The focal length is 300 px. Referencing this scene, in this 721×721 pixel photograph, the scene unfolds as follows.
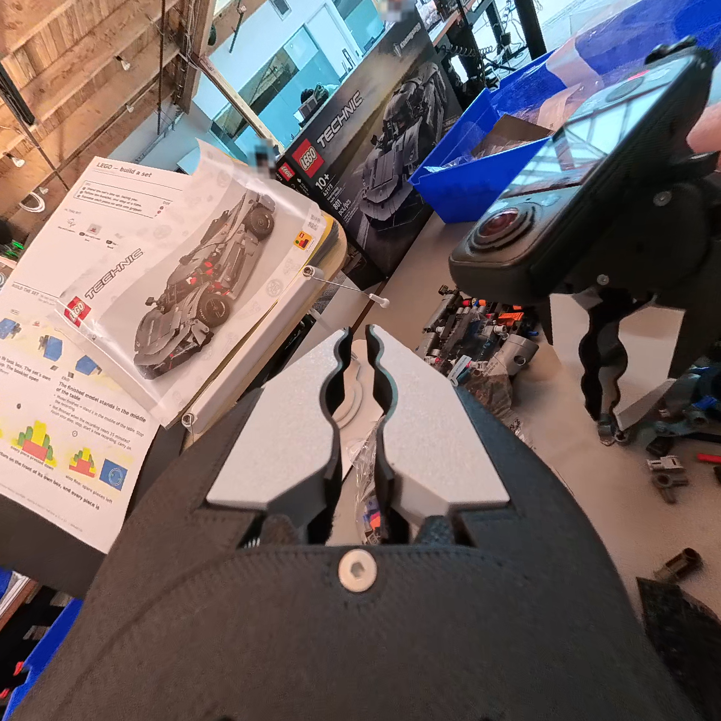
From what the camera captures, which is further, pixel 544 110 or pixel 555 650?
pixel 544 110

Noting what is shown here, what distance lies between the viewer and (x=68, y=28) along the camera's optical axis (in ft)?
11.708

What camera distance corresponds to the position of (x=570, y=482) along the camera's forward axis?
0.218 meters

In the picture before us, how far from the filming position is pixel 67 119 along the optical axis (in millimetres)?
4356

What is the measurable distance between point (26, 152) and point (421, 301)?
21.459 feet

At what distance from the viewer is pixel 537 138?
43.3cm

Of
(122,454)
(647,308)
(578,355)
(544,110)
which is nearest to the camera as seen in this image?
(647,308)

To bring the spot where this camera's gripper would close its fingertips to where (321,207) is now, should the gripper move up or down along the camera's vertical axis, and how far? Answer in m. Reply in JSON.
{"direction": "up", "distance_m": 0.235}

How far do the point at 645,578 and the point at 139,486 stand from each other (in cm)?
40.6

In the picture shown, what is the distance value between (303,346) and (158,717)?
643 mm

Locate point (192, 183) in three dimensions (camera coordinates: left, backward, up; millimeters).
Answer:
(204, -366, 214)

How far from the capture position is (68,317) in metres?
0.322

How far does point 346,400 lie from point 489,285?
330 mm

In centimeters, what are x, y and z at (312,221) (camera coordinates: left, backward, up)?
(5.0, -31.5, 14.5)

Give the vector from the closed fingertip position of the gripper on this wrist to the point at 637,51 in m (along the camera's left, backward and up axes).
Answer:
(-0.319, -0.196, 0.340)

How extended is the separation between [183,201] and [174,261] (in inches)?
3.32

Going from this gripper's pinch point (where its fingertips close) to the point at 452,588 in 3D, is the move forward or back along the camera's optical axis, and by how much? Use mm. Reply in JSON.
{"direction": "back", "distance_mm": 105}

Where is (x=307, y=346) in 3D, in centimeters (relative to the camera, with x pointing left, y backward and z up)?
(11.4, -65.0, 3.0)

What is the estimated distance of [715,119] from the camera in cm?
12.7

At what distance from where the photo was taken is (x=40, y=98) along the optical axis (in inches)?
146.67

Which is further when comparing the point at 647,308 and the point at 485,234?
the point at 647,308

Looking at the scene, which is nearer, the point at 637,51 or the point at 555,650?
the point at 555,650

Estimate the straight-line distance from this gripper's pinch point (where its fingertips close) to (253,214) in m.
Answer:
0.267

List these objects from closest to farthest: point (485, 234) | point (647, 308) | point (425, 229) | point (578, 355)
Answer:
1. point (485, 234)
2. point (647, 308)
3. point (578, 355)
4. point (425, 229)

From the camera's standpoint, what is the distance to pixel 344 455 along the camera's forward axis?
383 mm

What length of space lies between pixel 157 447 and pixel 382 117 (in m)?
0.598

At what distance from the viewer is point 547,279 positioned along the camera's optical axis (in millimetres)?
111
